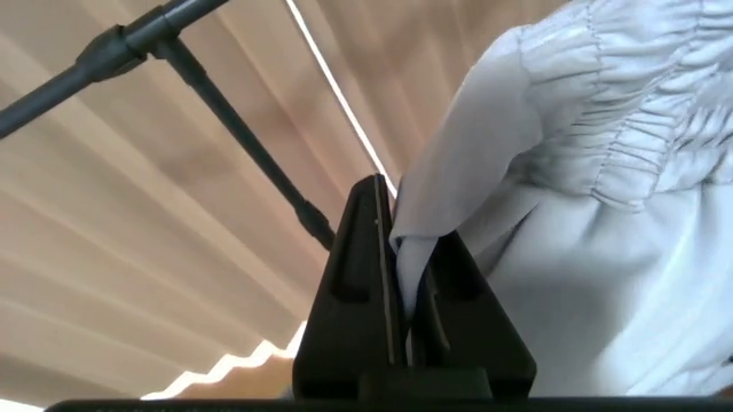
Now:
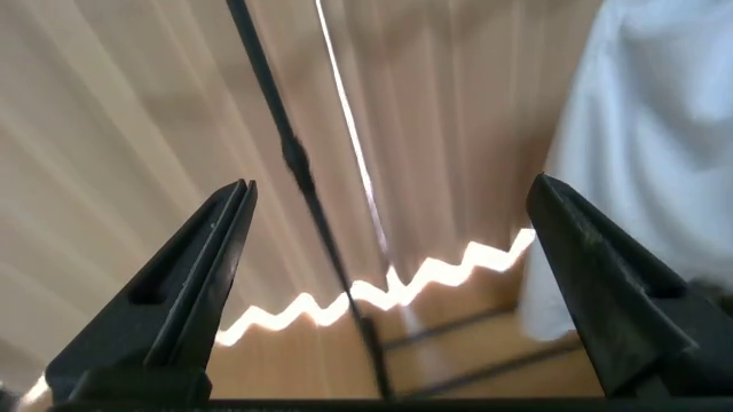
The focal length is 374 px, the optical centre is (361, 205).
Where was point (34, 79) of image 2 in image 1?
[61, 167]
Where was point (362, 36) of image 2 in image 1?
[362, 56]
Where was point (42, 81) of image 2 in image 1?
[69, 167]
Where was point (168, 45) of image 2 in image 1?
[172, 109]
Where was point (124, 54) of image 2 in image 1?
[133, 128]
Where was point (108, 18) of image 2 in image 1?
[110, 100]
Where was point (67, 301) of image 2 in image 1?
[139, 342]
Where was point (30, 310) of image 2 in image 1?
[111, 354]
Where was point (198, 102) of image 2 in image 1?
[213, 155]
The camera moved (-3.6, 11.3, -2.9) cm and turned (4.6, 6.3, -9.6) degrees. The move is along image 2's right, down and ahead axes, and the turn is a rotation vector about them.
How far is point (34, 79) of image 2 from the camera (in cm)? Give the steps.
In image 1: (61, 167)
Lens distortion: small
Corrected for the turn = (61, 167) rotated by (-4.6, -6.3, 9.6) degrees = (0, 137)
Parallax in y = 137 - 79 = 58 px
Pixels from centre = 137 - 205 = -68 px
Depth = (focal length × move down - pixels from centre × move ahead) / parallax = (374 × 11.3 - (-68) × (-2.9)) / 58 = (4226.2 - 197.2) / 58 = 4029 / 58 = 69.5 cm
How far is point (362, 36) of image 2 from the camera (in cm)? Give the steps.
In image 1: (362, 56)
Lens distortion: small
Corrected for the turn = (362, 56) rotated by (-4.6, -6.3, 9.6) degrees = (343, 88)
Parallax in y = 88 - 36 = 52 px
Pixels from centre = 88 - 205 = -117 px
Depth = (focal length × move down - pixels from centre × move ahead) / parallax = (374 × 11.3 - (-117) × (-2.9)) / 52 = (4226.2 - 339.3) / 52 = 3886.9 / 52 = 74.7 cm
